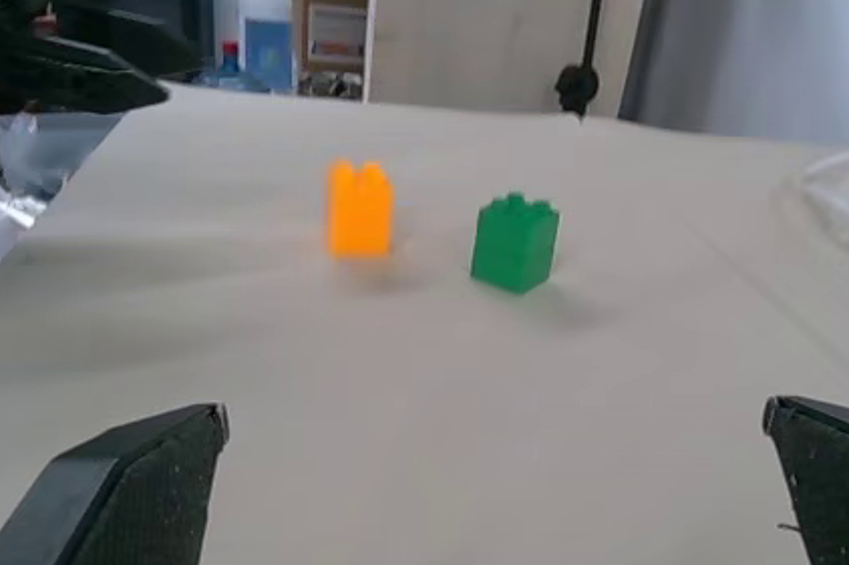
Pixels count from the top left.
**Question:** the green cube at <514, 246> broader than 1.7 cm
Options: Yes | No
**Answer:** Yes

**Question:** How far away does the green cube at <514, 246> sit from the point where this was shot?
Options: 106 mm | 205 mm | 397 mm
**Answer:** 397 mm

